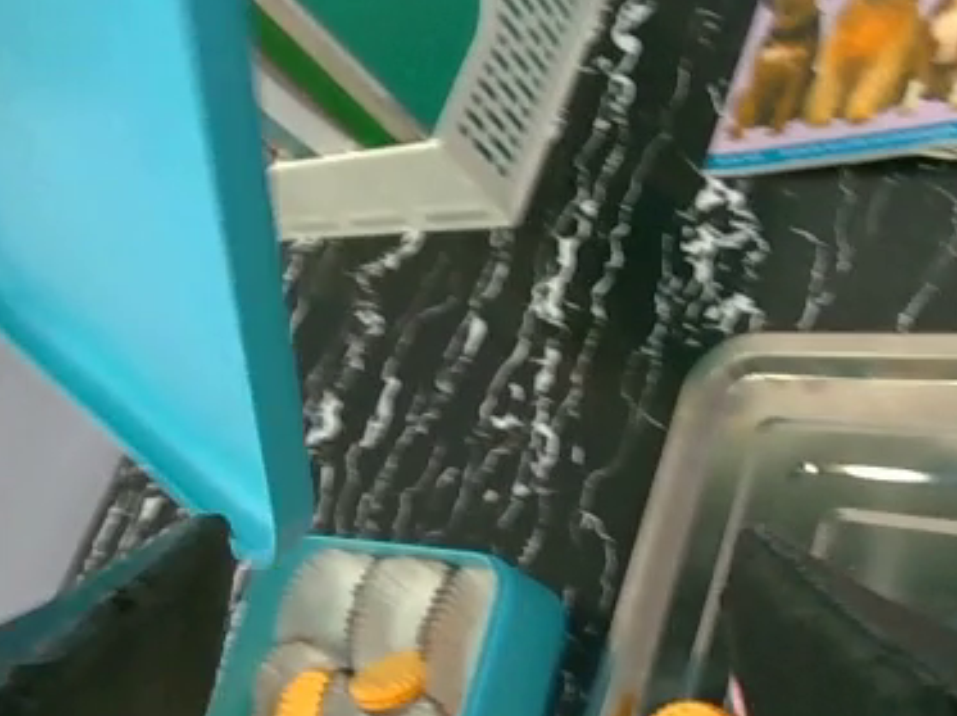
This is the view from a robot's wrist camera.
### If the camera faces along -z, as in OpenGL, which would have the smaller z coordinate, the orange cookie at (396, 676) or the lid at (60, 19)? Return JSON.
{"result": "the orange cookie"}

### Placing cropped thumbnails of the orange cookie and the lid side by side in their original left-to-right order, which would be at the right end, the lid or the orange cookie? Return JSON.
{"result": "the orange cookie"}

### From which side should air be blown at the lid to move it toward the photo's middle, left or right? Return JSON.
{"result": "left"}

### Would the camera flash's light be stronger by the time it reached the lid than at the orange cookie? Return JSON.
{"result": "yes"}

